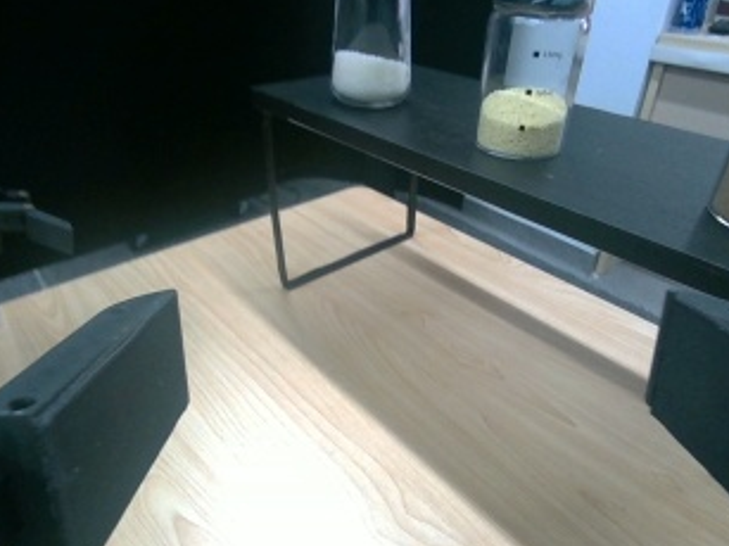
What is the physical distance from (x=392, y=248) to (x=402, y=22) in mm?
317

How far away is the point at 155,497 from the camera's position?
1.245 ft

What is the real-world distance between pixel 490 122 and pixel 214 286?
390mm

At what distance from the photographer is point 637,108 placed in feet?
5.386

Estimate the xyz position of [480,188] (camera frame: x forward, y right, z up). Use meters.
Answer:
(0.319, 0.072, 0.052)

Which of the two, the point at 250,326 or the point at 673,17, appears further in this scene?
the point at 673,17

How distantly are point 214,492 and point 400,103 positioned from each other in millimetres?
343

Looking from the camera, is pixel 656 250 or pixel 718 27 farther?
pixel 718 27

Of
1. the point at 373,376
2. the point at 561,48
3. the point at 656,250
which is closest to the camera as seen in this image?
the point at 656,250

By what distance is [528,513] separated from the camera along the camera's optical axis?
1.215 feet

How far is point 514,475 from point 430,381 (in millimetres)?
114

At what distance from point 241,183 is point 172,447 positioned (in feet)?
2.515

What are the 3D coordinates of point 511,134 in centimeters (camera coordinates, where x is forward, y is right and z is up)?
(32.7, 9.4, 8.8)

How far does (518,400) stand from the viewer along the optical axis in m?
0.461

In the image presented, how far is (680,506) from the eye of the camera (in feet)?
1.213

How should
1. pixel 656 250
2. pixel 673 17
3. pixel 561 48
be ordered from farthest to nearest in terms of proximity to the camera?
pixel 673 17 > pixel 561 48 > pixel 656 250

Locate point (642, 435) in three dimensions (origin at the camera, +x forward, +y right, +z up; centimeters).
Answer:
(42.6, 23.2, -13.6)

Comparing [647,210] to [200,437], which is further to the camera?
[200,437]

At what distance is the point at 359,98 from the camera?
42.9 cm

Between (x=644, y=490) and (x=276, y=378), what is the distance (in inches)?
12.37

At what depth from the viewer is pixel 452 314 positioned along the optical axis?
56.7 cm

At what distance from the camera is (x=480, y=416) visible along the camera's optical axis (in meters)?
0.445

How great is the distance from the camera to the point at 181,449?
411 mm
